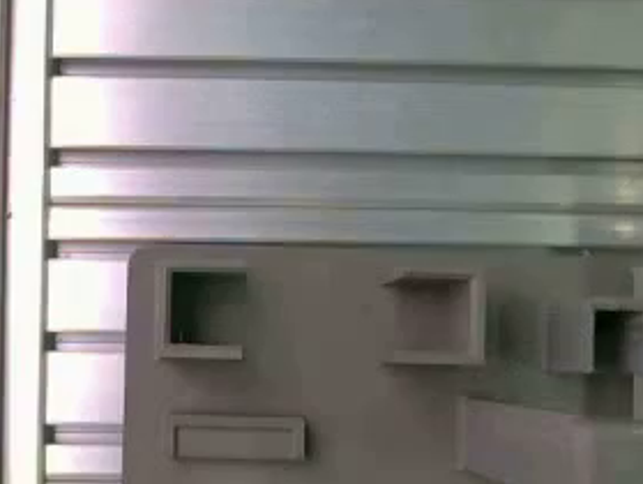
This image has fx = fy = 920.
Checking: how far is the spot at pixel 266,91 from my camera right now? Measure in centimeters.

30.0 cm

Checking: how far is the spot at pixel 263,342 from my camera right now? Measure in centimeters.

28.4 cm

Checking: how far is the spot at pixel 187,185 from my camera right now? Measure in centimeters.

29.3 cm

Checking: how far is the spot at pixel 547,176 from my camera right now? Measure in centimeters.

31.0 cm

Checking: how far is the spot at pixel 494,434 from my camera right now? Measure in centimeters.

28.0 cm

Checking: how far is the spot at pixel 482,176 from my camera right now? Measure in centimeters.

30.7 cm

Can you tell how far the spot at pixel 95,93 is from the camera? Measure in centimeters.

29.3 cm

